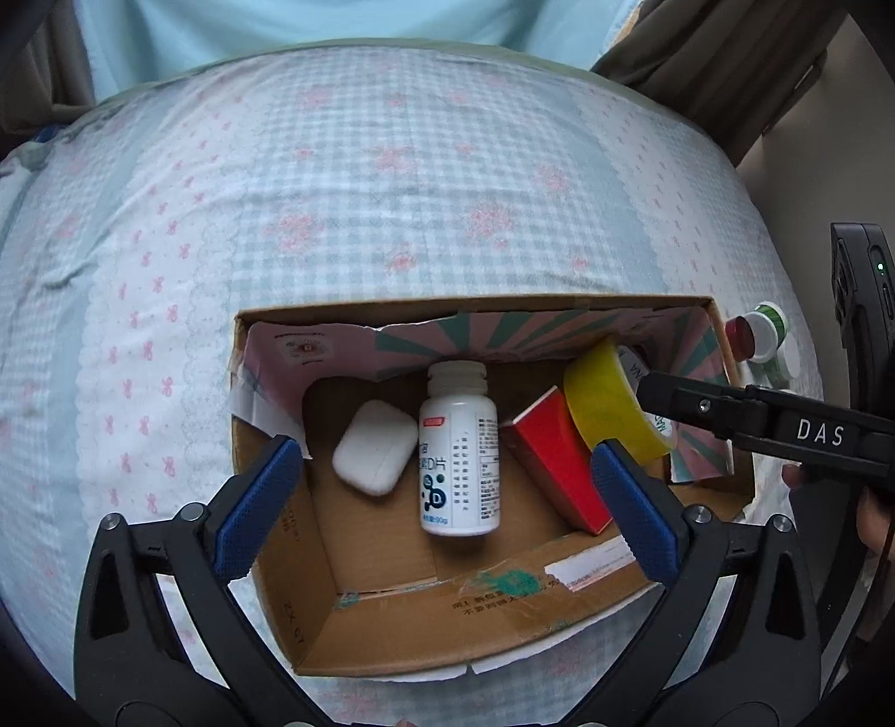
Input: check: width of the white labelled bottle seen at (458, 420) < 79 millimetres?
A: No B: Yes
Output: B
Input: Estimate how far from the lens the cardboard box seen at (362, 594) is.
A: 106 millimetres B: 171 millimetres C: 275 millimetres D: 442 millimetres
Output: B
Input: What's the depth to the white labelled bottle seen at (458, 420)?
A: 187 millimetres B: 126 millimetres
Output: A
